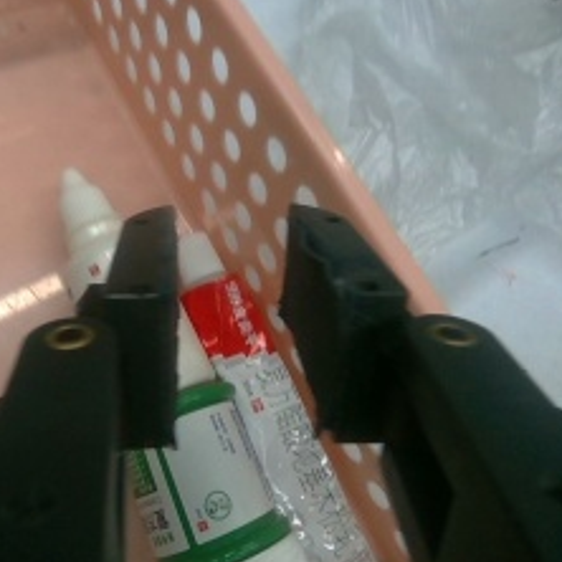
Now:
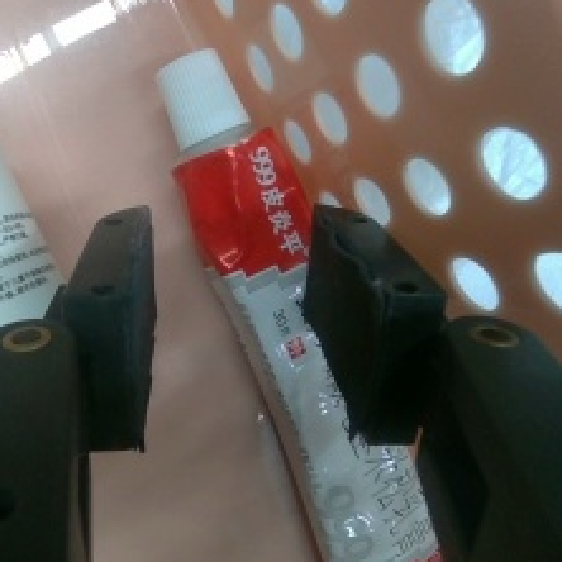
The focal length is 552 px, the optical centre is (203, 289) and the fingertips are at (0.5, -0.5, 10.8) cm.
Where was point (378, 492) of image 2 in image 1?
[323, 520]
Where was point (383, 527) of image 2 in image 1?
[329, 550]
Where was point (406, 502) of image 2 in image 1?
[345, 532]
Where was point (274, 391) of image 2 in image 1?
[245, 436]
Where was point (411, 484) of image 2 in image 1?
[348, 517]
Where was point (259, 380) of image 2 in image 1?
[234, 433]
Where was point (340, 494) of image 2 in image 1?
[294, 518]
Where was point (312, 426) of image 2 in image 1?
[271, 461]
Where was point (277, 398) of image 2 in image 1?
[246, 442]
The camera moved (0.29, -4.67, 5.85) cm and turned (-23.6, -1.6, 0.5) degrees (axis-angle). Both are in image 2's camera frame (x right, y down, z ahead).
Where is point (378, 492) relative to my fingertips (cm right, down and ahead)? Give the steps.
In image 1: (323, 520)
Lens distortion: small
Corrected for the turn = (323, 520) rotated by (23.6, 1.6, -0.5) degrees = (330, 280)
Shift in y = 280 - 492 = -212 px
Pixels from centre = 280 - 289 = -9 px
Depth = (focal length * move down - pixels from centre * move ahead) / shift = (552 * (-4.67) - (-9) * 5.85) / (-212) = (-2577.84 - (-52.65)) / (-212) = -2525.19 / (-212) = 11.9 cm
Right of the camera = (x - centre x) * depth / focal length = (378 - 203) * 11.9 / 552 = 3.8 cm
Down from the camera = (y - centre y) * depth / focal length = (492 - 289) * 11.9 / 552 = 4.4 cm
Offset = (right, down, depth) - fingertips = (3.8, 4.4, 11.9) - (0.5, -0.5, 10.8) = (3.3, 4.9, 1.1) cm
Is that point where the fingertips would close? no
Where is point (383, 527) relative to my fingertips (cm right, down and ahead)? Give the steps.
In image 1: (329, 550)
Lens distortion: small
Corrected for the turn = (329, 550) rotated by (23.6, 1.6, -0.5) degrees = (334, 305)
Shift in y = 305 - 527 = -222 px
Pixels from centre = 305 - 289 = 16 px
Depth = (focal length * move down - pixels from centre * move ahead) / shift = (552 * (-4.67) - 16 * 5.85) / (-222) = (-2577.84 - 93.6) / (-222) = -2671.44 / (-222) = 12.0 cm
Right of the camera = (x - centre x) * depth / focal length = (383 - 203) * 12.0 / 552 = 3.9 cm
Down from the camera = (y - centre y) * depth / focal length = (527 - 289) * 12.0 / 552 = 5.2 cm
Offset = (right, down, depth) - fingertips = (3.9, 5.2, 12.0) - (0.5, -0.5, 10.8) = (3.4, 5.7, 1.2) cm
Is that point where the fingertips would close? no
